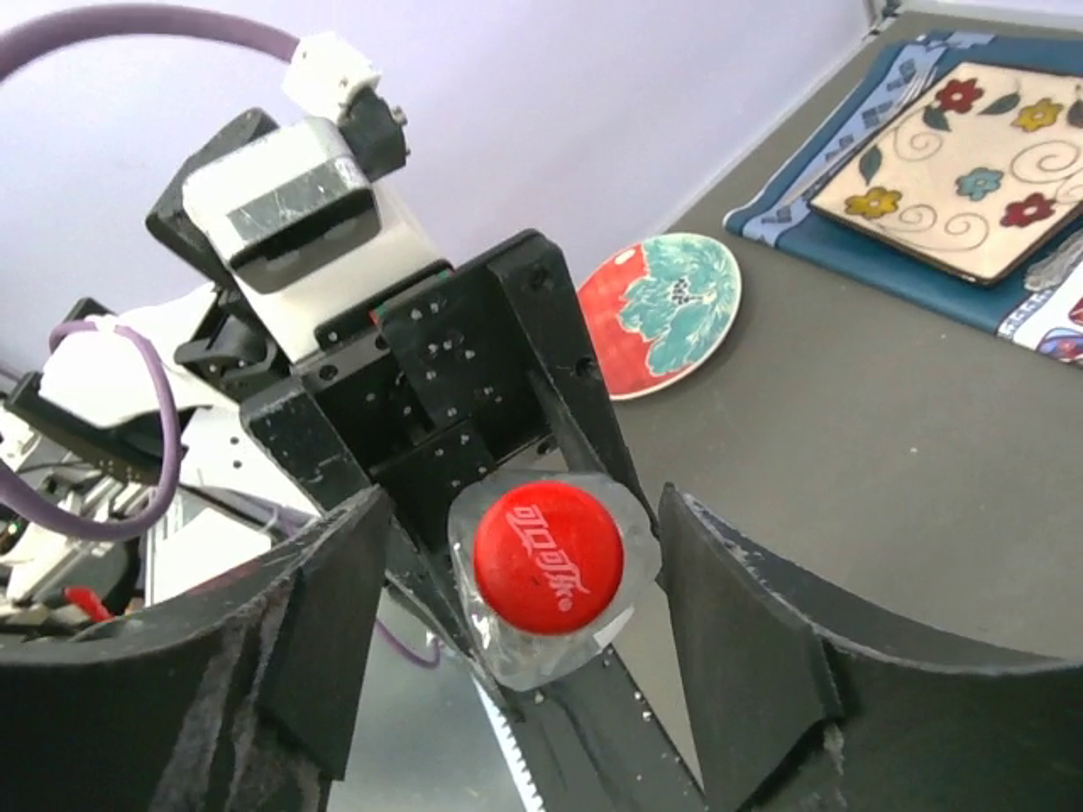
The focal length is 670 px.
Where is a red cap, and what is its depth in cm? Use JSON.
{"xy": [547, 542], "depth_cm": 12.2}
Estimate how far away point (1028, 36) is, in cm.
65.0
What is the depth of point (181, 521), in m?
1.082
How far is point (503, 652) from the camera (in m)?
0.175
